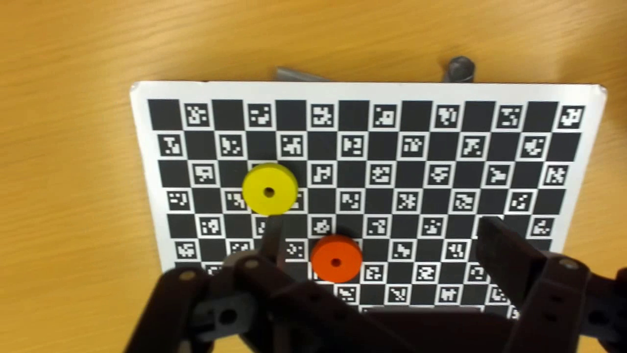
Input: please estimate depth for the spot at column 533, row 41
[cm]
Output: Estimated at 23.5 centimetres.
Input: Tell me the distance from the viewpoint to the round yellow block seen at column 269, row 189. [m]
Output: Maybe 0.245 metres.
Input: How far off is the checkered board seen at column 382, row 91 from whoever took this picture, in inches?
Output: Approximately 8.8 inches.
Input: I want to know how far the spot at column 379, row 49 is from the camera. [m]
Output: It's roughly 0.236 metres from the lens.
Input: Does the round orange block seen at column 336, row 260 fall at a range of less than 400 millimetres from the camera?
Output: Yep
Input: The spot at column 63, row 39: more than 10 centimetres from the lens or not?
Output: Yep
